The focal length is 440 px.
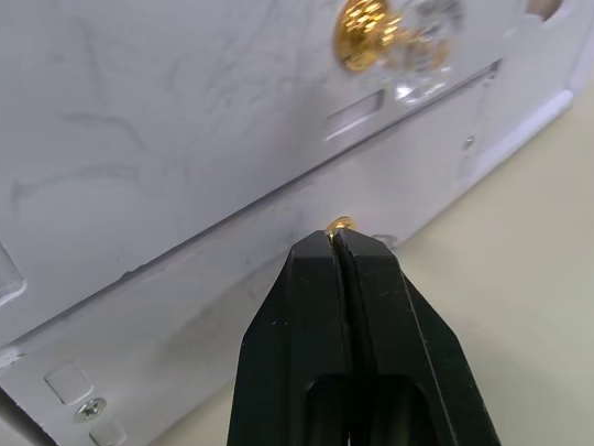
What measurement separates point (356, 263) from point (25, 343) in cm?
5.7

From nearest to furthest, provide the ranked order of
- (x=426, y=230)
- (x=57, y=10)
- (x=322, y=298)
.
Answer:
(x=57, y=10), (x=322, y=298), (x=426, y=230)

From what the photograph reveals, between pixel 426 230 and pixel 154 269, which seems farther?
pixel 426 230

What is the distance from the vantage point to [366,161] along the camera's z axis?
107 millimetres

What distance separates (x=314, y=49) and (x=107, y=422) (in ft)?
0.284

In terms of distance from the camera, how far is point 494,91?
146 millimetres

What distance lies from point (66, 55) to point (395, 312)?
0.187 feet

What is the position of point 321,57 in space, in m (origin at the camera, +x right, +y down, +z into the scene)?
(0.005, -0.031, 0.079)

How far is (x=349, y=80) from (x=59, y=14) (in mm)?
54

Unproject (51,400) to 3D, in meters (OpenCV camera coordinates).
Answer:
(-0.045, 0.032, 0.078)

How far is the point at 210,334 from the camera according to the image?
0.099 meters

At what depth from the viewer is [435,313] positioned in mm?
70

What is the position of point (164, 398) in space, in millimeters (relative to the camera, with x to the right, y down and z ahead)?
(-31, 40, 100)

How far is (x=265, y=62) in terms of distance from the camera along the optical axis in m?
0.071

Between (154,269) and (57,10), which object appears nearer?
(57,10)

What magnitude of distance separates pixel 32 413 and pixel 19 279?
0.100ft

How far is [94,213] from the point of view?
0.210 ft

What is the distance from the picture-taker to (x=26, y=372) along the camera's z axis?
7.1cm

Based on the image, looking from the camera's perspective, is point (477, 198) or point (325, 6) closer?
point (325, 6)

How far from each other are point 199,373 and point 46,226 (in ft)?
0.191

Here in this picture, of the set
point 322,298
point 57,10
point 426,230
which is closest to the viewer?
point 57,10

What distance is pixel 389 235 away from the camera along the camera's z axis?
13.9cm

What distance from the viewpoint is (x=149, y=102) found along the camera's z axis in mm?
61
